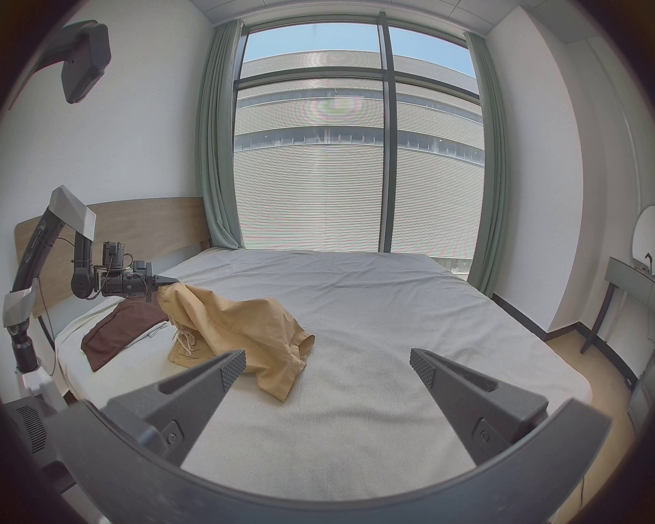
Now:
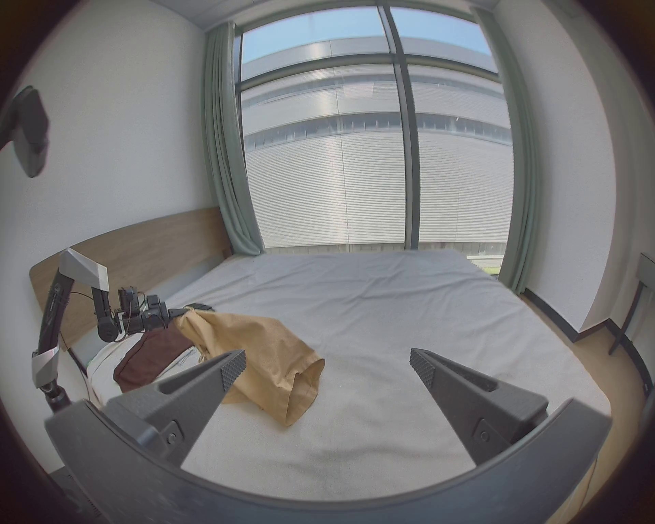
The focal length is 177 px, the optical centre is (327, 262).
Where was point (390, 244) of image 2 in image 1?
[363, 252]
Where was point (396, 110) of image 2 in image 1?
[381, 125]
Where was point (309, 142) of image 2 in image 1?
[297, 145]
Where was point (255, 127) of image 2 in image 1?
[245, 128]
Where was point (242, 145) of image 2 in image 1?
[232, 142]
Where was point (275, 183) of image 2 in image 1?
[260, 181]
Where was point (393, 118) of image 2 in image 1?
[378, 134]
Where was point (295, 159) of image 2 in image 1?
[281, 160]
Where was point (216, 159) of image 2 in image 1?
[206, 151]
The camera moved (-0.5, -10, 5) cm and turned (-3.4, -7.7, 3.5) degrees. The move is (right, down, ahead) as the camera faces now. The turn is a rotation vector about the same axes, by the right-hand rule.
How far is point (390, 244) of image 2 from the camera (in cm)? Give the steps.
Same point in image 1: (363, 252)
Lens distortion: small
Without the rotation = (363, 252) rotated by (3.4, 7.7, -3.5) degrees = (388, 238)
Parallax in y = 238 − 244 = -6 px, too small to triangulate
Depth ≈ 147.1 cm
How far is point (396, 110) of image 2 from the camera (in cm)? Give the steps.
Same point in image 1: (381, 125)
Lens distortion: too large to triangulate
Depth ≈ 108.5 cm
